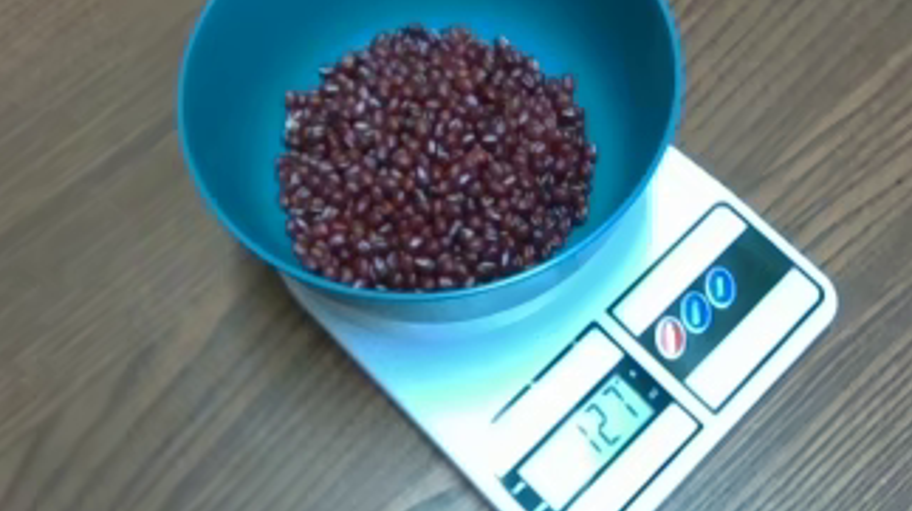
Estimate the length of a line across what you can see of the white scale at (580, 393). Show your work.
Real size ≈ 14.9 cm
Edge pixels: (431, 437), (698, 169)
Apparent size = √((698 - 431)² + (437 - 169)²) = 378 px
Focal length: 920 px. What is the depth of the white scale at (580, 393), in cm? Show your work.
Depth = focal length × real size / apparent size = 920 × 14.9 / 378 = 36.3 cm
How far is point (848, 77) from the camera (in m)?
0.411
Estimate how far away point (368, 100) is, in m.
0.353
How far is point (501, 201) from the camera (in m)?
0.337
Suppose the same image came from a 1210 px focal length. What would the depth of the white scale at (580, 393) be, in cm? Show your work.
Depth = focal length × real size / apparent size = 1210 × 14.9 / 378 = 47.7 cm
